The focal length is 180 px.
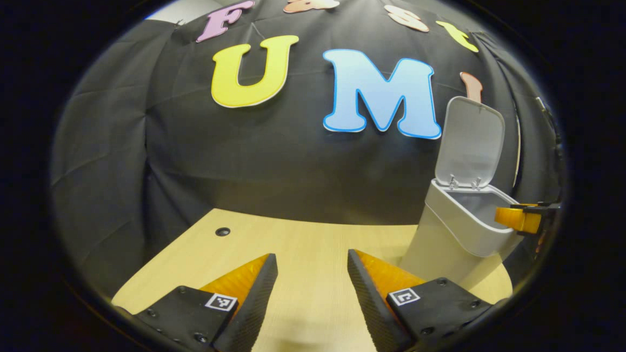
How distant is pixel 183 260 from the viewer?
0.401 metres

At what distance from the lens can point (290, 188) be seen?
2.097 feet

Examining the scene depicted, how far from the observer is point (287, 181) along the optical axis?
62.9 centimetres

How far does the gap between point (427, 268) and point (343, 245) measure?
1.267 ft

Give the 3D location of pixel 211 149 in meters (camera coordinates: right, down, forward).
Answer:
(-0.423, -0.126, 0.625)

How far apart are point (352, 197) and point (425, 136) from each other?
36.9 cm

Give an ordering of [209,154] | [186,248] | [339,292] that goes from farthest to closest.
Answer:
[209,154] > [186,248] > [339,292]

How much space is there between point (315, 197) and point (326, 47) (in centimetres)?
63.7

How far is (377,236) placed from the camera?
630 millimetres

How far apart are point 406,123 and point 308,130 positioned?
33.2cm

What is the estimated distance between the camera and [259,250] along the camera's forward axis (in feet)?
1.764

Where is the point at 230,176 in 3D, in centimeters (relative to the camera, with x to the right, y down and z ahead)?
(-34.1, 0.0, 65.7)

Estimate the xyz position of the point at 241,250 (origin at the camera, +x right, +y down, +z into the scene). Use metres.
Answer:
(-0.250, 0.302, 0.522)

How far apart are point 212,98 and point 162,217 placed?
0.830 meters

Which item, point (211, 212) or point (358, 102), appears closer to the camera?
point (358, 102)

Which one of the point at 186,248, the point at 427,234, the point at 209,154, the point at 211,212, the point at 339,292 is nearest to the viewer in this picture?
the point at 427,234

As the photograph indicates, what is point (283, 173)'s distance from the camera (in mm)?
619

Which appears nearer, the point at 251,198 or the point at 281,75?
the point at 281,75

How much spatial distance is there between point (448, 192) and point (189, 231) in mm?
905

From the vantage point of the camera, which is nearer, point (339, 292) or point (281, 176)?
point (339, 292)

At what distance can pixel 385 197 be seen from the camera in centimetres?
60.0

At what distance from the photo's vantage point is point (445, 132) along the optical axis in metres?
0.264

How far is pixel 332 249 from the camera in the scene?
0.563 metres
